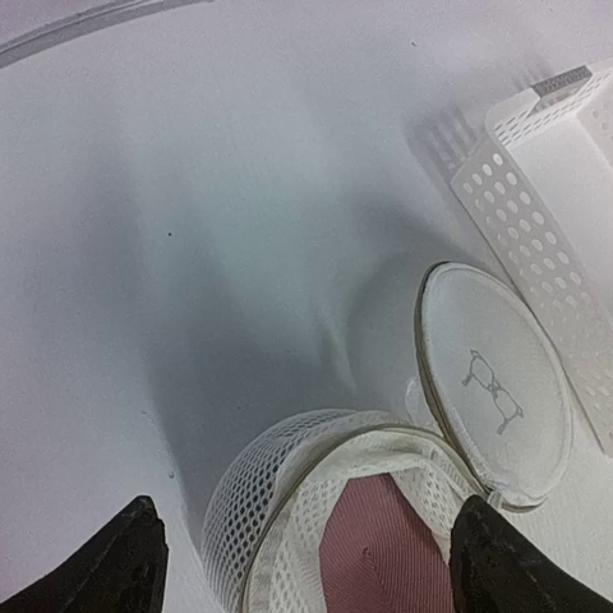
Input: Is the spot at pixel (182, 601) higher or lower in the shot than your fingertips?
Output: Lower
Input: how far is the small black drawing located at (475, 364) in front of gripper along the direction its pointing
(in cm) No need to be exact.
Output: 14 cm
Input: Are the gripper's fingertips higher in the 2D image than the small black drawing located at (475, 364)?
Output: No
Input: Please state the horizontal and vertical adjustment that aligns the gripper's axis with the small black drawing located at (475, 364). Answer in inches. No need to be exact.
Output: Right by 4 in and down by 2 in
